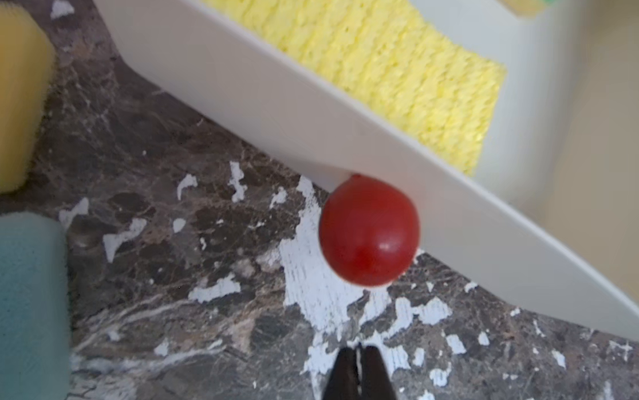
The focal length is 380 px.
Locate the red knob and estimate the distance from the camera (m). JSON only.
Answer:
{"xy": [369, 236], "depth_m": 0.106}

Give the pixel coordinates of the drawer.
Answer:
(267, 90)

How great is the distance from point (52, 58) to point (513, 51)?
22.2 cm

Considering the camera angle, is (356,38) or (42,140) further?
(42,140)

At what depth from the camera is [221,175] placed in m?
0.207

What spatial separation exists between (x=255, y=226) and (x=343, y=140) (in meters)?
0.116

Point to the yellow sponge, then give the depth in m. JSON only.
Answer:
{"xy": [357, 54], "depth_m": 0.129}

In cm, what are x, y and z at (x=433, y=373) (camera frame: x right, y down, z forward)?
(6.6, 9.1, 22.7)

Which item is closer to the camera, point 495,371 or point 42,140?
point 42,140

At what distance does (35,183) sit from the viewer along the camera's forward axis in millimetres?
184

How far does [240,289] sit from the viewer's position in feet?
0.667

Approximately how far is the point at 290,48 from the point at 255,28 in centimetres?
1.2

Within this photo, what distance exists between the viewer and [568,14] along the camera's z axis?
193 mm

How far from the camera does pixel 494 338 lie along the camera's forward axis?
0.797ft

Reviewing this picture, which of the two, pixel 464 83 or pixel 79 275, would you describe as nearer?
pixel 464 83

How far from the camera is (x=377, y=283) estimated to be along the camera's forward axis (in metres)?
0.113

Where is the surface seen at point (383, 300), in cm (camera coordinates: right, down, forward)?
(3.8, 5.2, 22.4)

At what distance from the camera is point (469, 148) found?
0.457ft

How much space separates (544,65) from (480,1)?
0.049m

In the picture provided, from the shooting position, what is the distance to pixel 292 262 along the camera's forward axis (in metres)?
0.212
